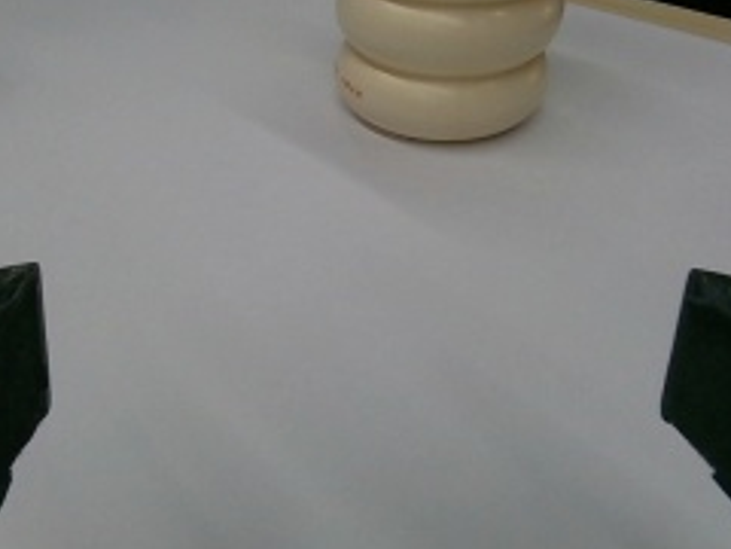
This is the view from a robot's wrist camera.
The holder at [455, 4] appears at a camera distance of 265 mm.
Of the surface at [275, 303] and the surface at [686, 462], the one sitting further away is the surface at [275, 303].
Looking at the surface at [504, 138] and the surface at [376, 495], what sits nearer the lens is the surface at [376, 495].
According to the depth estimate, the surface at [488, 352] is 220 mm from the camera.
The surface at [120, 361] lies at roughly 212 mm from the camera.
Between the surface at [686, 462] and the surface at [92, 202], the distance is 233 mm.
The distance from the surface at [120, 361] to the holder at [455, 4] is 187 mm.
